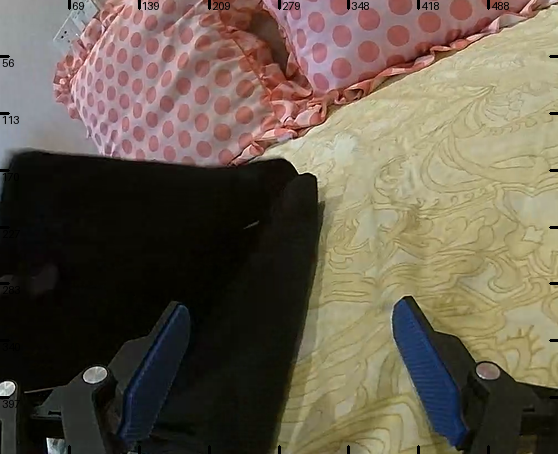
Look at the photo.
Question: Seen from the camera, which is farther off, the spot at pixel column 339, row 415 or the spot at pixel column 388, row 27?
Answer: the spot at pixel column 388, row 27

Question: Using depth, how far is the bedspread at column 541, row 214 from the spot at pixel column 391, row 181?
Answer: approx. 107mm

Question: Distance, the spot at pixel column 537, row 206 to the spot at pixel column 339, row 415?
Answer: approx. 123mm

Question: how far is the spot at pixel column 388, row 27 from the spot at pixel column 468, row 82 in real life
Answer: approx. 160mm

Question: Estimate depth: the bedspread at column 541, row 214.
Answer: approx. 118mm

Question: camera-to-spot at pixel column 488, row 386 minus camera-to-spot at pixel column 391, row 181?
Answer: approx. -150mm

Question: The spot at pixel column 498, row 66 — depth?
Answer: approx. 228mm

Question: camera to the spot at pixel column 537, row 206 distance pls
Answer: approx. 122mm

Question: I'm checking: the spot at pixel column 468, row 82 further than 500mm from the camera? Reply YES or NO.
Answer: NO

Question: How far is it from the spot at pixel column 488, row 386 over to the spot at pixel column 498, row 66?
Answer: approx. 281mm

